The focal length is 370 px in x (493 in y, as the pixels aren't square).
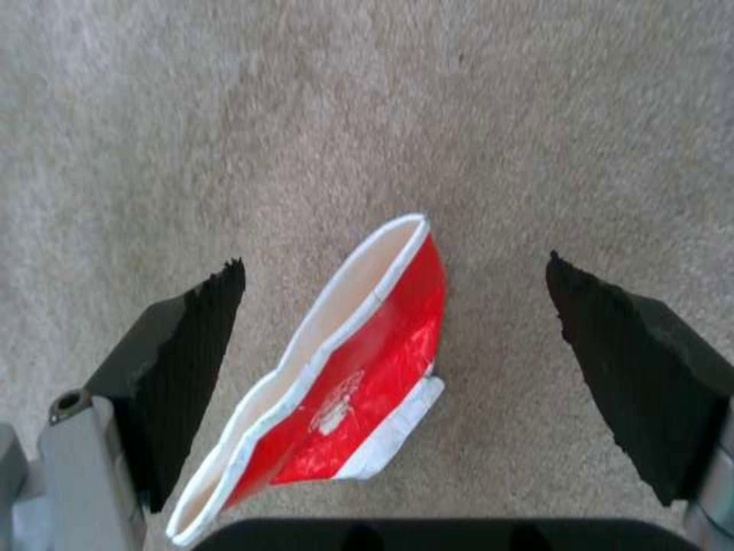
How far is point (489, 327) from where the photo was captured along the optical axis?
21.8 centimetres

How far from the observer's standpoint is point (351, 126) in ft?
0.809

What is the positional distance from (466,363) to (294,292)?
4.77 inches

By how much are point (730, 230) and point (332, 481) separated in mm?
246

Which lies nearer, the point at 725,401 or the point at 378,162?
the point at 725,401

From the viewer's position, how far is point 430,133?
228 millimetres

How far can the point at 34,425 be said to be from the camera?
36.4 centimetres

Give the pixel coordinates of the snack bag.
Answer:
(358, 360)

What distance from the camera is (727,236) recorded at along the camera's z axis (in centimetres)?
17.9

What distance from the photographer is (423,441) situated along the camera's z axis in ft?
0.760

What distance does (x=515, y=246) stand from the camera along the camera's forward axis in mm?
212

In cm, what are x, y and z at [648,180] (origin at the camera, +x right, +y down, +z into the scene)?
(14.5, -3.5, 19.0)

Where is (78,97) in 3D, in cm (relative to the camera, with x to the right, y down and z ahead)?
(-26.7, -12.1, 34.3)

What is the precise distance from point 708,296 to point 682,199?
1.49 inches

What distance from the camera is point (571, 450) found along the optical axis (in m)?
0.203

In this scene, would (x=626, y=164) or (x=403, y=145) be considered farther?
(x=403, y=145)

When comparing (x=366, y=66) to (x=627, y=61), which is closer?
(x=627, y=61)

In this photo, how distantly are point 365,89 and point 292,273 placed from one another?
0.346 ft
